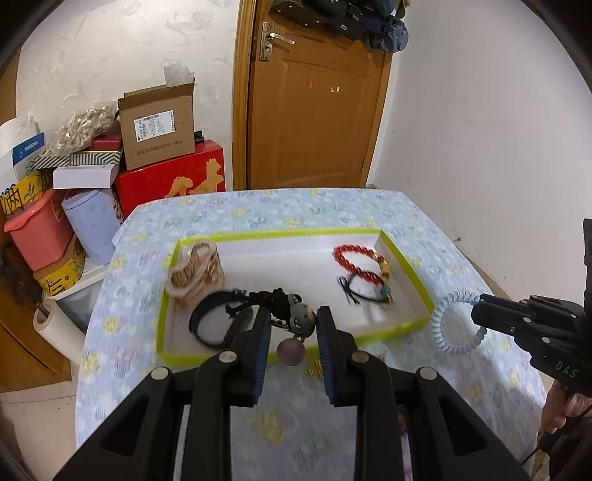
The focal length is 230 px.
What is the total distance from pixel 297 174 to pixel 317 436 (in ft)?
3.610

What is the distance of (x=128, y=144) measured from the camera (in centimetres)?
50.1

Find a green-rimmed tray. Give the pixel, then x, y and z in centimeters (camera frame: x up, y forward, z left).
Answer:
(281, 234), at (2.4, 28.2, 1.4)

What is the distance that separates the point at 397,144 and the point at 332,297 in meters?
1.327

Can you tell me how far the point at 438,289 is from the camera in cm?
27.2

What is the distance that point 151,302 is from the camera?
0.715 feet

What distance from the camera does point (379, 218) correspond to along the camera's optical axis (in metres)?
0.391

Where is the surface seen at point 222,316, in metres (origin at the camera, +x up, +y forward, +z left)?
(-0.063, 0.218, 0.071)

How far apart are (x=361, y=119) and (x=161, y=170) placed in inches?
41.39

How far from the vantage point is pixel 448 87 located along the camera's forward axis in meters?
0.736

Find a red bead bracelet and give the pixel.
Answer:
(357, 261)

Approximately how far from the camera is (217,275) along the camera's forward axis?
241 mm

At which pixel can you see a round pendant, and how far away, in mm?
(291, 352), 112 mm

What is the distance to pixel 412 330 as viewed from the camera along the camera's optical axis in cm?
21.6

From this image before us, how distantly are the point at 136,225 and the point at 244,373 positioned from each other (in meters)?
0.358

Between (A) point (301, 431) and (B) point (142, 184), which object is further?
(B) point (142, 184)

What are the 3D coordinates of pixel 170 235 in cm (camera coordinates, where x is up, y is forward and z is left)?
(2.7, 30.6, 18.3)

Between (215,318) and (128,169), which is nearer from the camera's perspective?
(215,318)

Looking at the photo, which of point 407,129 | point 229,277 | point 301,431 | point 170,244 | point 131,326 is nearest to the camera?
point 301,431

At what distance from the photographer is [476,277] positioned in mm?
296

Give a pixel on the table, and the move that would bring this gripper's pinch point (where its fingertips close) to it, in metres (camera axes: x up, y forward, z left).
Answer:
(207,222), offset (0.084, 0.207, 0.133)
